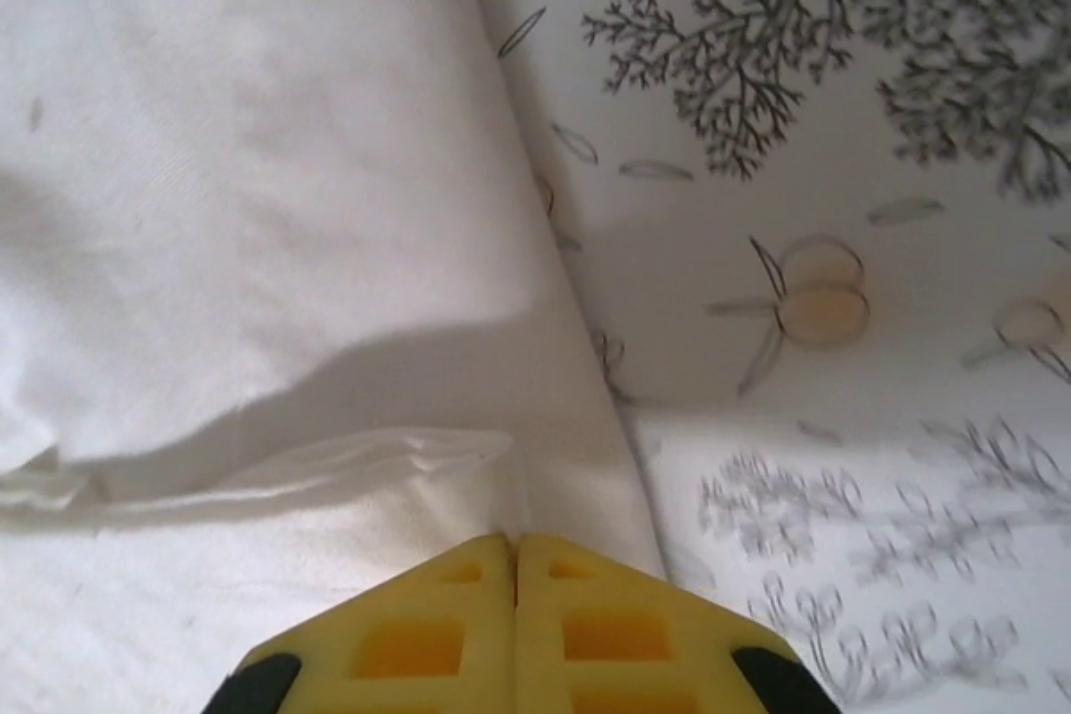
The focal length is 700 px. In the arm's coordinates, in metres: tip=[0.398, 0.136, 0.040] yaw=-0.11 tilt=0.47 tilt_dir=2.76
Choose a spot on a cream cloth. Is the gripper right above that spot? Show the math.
Cream cloth: at (199, 145)
Spot straight below the gripper: (569, 491)
Gap right in the picture ≈ -0.067 m
Gap up in the picture ≈ 0.053 m
Picture right, in the arm's axes = (cos(yaw), sin(yaw)) = (cos(-0.11), sin(-0.11)) = (0.994, -0.110)
Picture up, in the arm's axes = (-sin(yaw), cos(yaw)) = (0.110, 0.994)
Move = gap right * picture right + gap up * picture up = -0.067 * (0.994, -0.110) + 0.053 * (0.110, 0.994) = (-0.061, 0.060) m
New position = tip + move = (0.398, 0.136) + (-0.061, 0.060) = (0.337, 0.196) m
Distance to move = sqrt((-0.061)^2 + 0.060^2) = 0.086 m
Lined up (within 0.02 m)? 0.086 >= 0.02, so no
